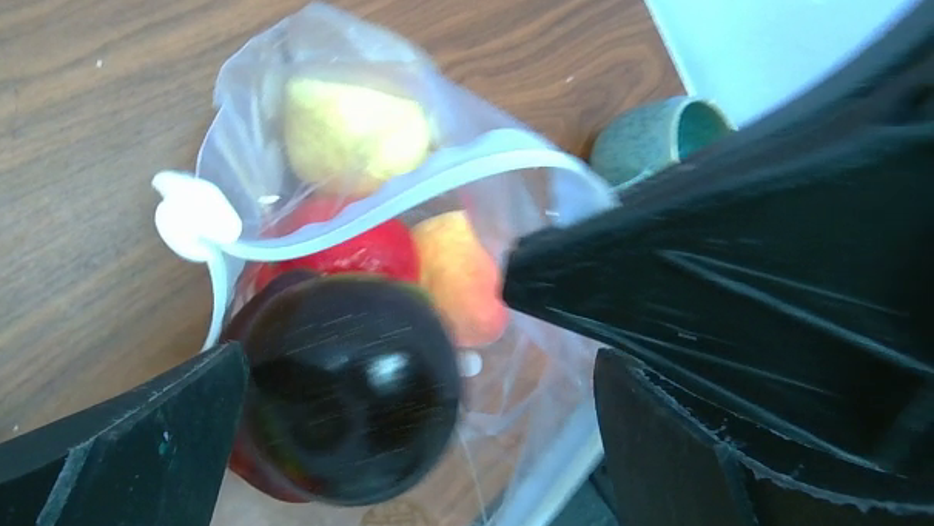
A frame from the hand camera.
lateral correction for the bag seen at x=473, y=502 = right
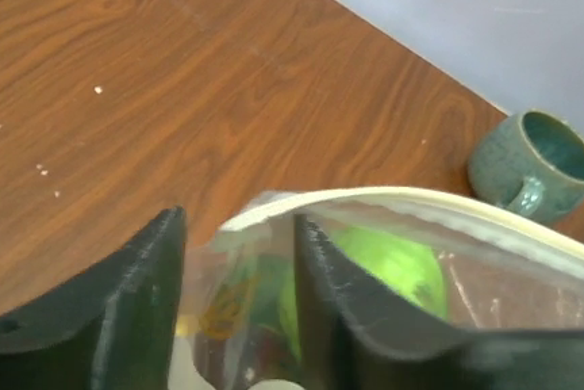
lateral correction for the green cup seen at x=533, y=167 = right
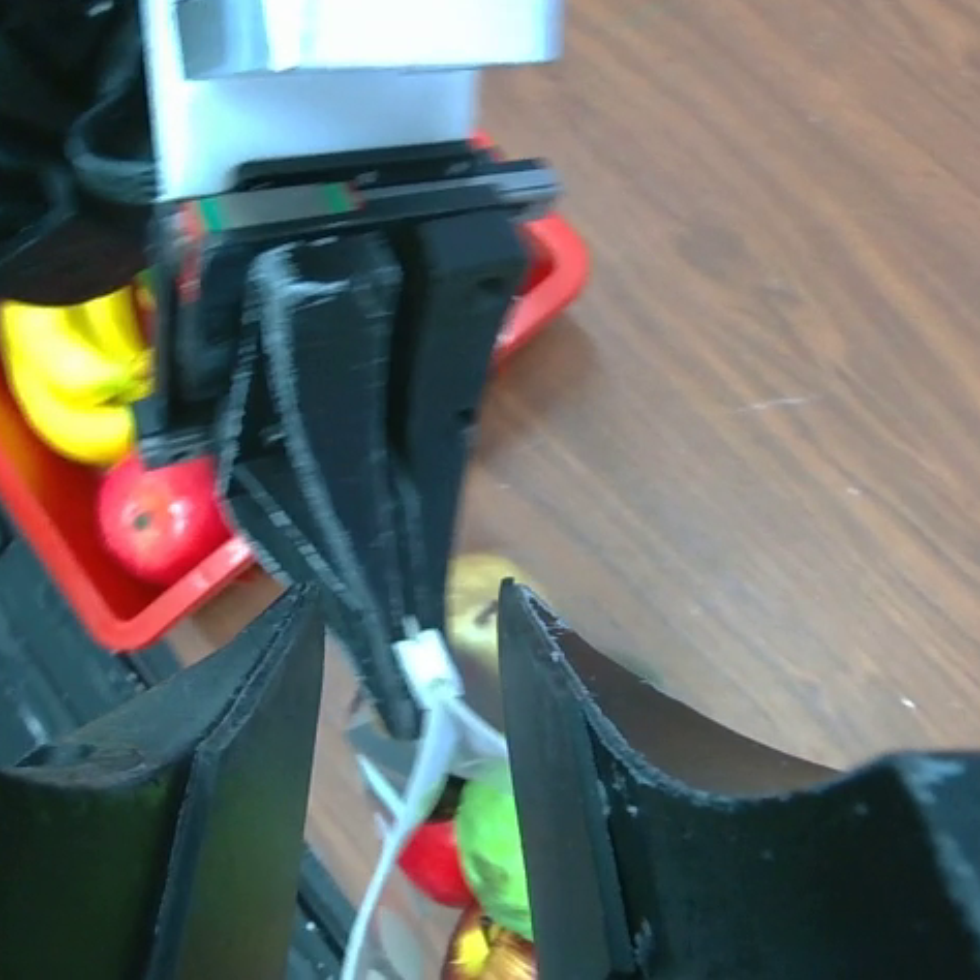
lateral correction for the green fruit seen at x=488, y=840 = right
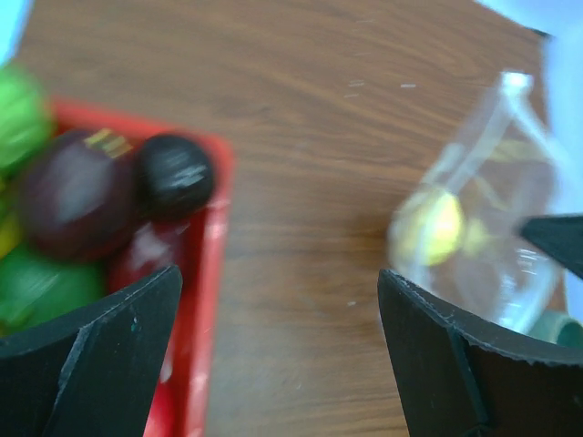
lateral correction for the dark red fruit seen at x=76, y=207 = left
